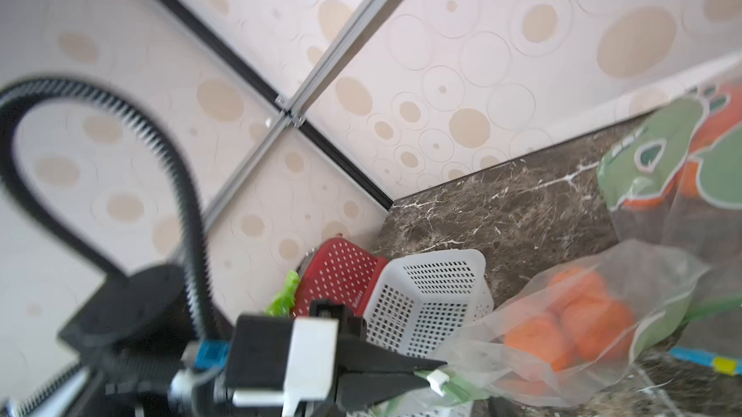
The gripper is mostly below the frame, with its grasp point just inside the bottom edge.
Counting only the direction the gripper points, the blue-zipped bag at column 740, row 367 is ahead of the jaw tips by 12.2 cm.
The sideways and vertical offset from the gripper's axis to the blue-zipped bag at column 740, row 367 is 28.3 cm right and 10.9 cm down.
